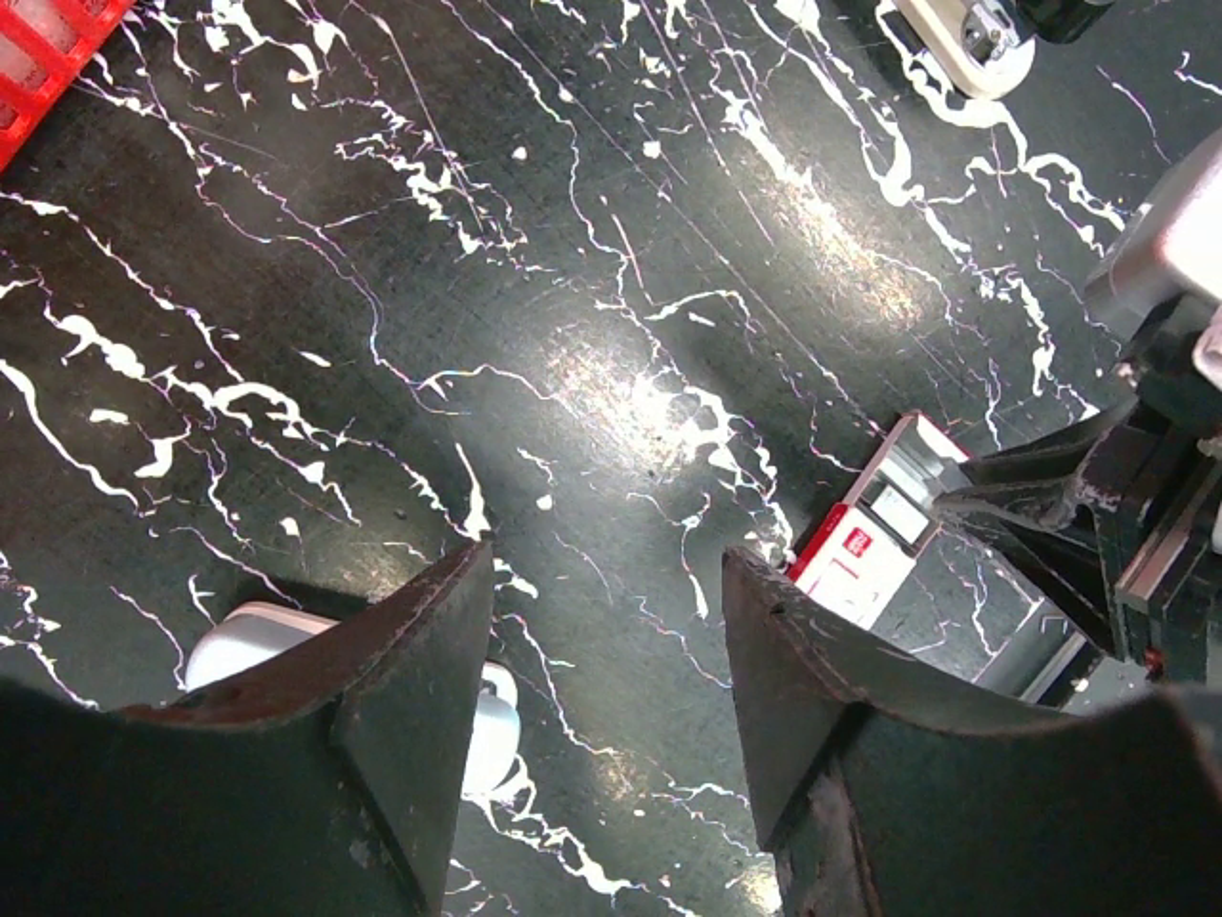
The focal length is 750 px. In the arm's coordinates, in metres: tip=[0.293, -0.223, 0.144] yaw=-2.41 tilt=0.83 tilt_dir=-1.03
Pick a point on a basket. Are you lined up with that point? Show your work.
Basket: pixel (48, 37)
Spot straight below the gripper: (535, 497)
Error right in the image ≈ -0.142 m
Error up in the image ≈ 0.134 m
Image right, in the arm's axes = (cos(yaw), sin(yaw)) = (cos(-2.41), sin(-2.41)) = (-0.744, -0.668)
Image up, in the arm's axes = (-sin(yaw), cos(yaw)) = (0.668, -0.744)
Move = error right × image right + error up × image up = -0.142 × (-0.744, -0.668) + 0.134 × (0.668, -0.744) = (0.195, -0.005) m
New position = tip + move = (0.293, -0.223) + (0.195, -0.005) = (0.488, -0.228) m
Distance to move = √(0.195² + (-0.005)²) = 0.195 m
Lined up (within 0.02 m)? 0.195 ≥ 0.02, so no
